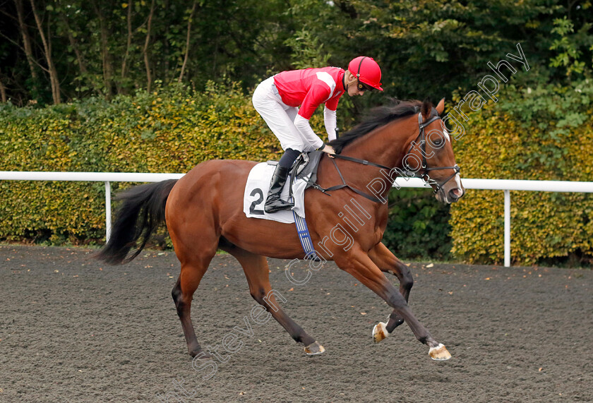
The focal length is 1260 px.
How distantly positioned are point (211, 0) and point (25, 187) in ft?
25.6

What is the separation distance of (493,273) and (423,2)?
14.0 feet

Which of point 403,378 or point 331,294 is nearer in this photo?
point 403,378

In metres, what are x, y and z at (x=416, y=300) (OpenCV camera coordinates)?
(1.11, 0.91, 11.67)

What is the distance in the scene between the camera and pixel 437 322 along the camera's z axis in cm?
1018

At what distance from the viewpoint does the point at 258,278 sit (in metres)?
9.43

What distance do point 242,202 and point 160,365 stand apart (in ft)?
4.39

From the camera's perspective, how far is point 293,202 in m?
8.49

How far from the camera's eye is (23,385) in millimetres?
7398

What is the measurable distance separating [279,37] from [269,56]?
19.1 inches

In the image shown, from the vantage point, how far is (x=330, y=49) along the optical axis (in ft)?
62.1

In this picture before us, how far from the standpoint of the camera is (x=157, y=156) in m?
17.1

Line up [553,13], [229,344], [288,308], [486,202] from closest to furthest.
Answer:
1. [229,344]
2. [288,308]
3. [486,202]
4. [553,13]

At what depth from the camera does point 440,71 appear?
60.5 ft

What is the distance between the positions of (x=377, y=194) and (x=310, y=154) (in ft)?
2.39

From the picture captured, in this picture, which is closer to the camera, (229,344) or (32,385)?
(32,385)

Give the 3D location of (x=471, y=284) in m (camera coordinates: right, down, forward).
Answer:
(1.80, 0.86, 12.95)

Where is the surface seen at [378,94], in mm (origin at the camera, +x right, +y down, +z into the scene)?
(1184, -1558, 18328)

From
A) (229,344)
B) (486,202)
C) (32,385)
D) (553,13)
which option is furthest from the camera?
(553,13)

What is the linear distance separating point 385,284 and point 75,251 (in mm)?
9453

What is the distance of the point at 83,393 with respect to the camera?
717cm

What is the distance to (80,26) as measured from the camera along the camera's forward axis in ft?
80.5

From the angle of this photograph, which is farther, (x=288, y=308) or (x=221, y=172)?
(x=288, y=308)
